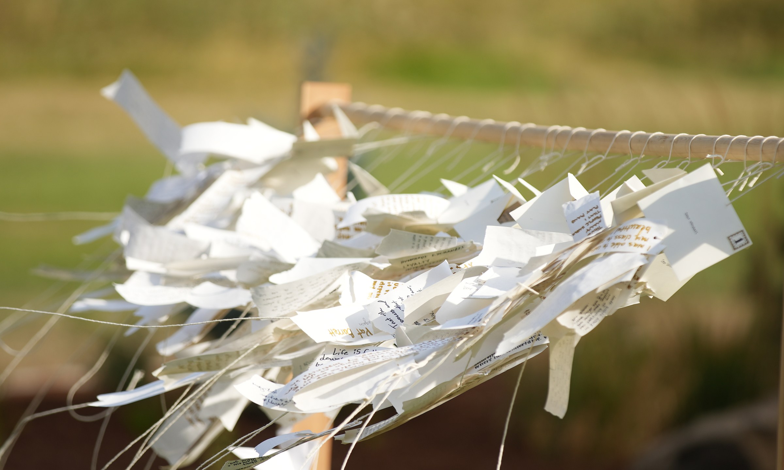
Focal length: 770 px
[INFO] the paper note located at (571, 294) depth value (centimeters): 57.9
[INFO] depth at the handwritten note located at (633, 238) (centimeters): 59.3
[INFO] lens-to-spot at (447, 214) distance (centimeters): 88.0
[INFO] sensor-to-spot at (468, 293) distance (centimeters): 64.0
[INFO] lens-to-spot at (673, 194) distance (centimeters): 61.1
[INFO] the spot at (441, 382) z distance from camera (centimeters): 63.1
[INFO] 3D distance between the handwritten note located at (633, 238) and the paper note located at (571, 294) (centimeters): 6.8
